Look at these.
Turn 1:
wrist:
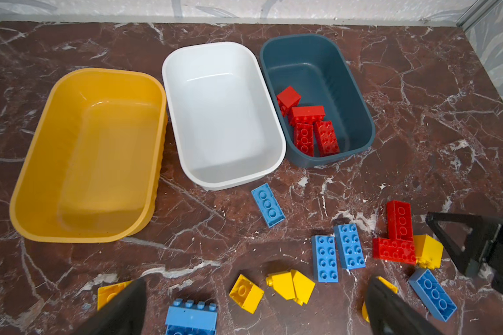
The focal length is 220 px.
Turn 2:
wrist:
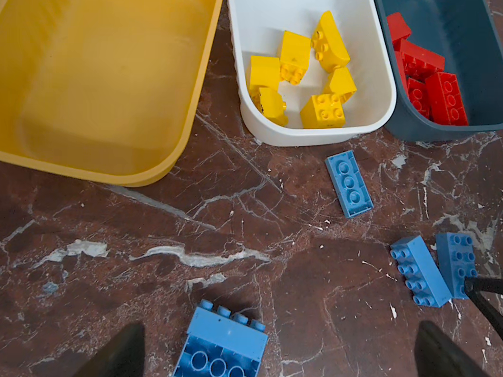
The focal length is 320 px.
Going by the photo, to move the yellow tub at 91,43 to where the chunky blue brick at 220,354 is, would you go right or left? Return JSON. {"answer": "right"}
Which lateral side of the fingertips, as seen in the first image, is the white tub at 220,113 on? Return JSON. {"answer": "left"}
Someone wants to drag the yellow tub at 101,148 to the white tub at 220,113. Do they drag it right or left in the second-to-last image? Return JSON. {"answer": "right"}
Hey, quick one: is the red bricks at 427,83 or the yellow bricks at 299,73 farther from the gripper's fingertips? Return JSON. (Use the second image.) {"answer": "red bricks"}
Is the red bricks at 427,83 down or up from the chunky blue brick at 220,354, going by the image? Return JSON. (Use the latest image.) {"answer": "up"}
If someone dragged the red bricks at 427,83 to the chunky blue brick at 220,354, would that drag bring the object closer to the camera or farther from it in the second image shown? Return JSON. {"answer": "closer"}
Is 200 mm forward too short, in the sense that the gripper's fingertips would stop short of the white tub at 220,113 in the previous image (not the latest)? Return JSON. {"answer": true}
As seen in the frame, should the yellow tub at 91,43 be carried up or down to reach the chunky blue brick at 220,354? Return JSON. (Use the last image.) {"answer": "down"}
